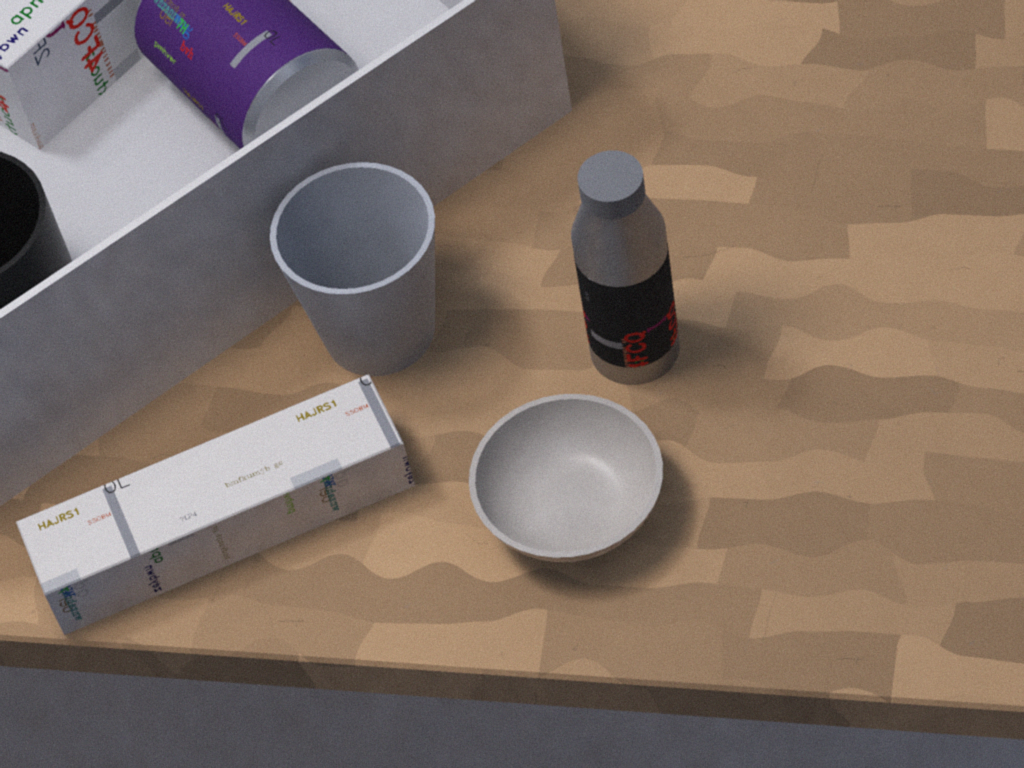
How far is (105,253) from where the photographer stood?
1.317 meters

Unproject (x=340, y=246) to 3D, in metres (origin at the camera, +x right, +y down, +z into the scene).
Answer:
(-0.085, -0.068, 1.404)

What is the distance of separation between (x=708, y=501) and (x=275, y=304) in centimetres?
24.9

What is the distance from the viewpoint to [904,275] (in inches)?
55.10

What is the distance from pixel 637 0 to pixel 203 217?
30.8cm

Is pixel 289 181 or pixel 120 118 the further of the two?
pixel 120 118

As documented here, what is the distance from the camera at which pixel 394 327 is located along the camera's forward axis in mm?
1364

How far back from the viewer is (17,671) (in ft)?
7.753

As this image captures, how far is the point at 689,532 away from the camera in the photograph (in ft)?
4.359

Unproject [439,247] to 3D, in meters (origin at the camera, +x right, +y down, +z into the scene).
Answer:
(-0.037, -0.070, 1.444)

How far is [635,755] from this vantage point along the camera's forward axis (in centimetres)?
225.0

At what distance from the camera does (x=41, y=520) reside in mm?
1330

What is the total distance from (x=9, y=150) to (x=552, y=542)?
396 millimetres

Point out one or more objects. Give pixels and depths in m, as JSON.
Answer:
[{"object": "cup", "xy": [356, 249], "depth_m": 1.410}, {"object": "can", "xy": [241, 59], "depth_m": 1.435}]

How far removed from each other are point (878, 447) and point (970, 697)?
0.140m

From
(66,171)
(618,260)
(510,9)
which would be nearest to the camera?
(618,260)

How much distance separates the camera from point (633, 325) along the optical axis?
134.1 cm

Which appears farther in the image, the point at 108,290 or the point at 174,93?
the point at 174,93
